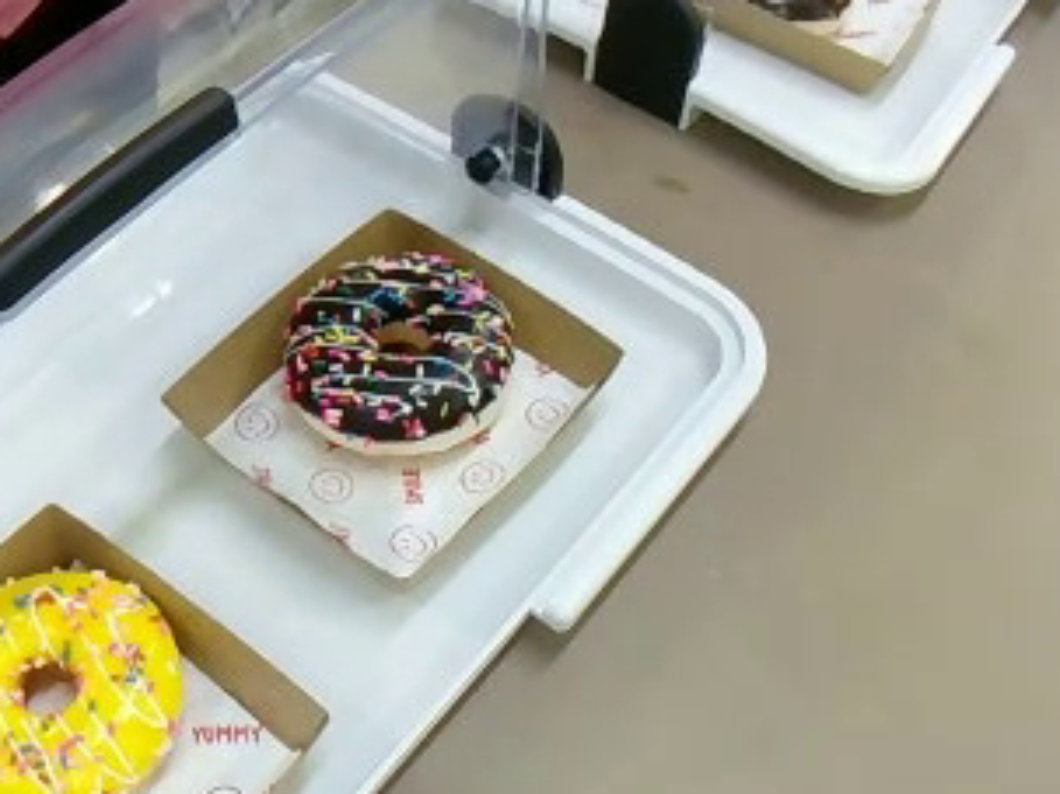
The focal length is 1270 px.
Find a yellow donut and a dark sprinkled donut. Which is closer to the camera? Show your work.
Yellow donut: pixel (47, 631), depth ≈ 44.4 cm
Dark sprinkled donut: pixel (397, 348), depth ≈ 49.6 cm
Compare the depths: 44.4 < 49.6
Answer: yellow donut
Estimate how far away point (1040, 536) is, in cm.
50.5
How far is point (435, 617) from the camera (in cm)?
48.0
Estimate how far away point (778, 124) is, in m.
0.59
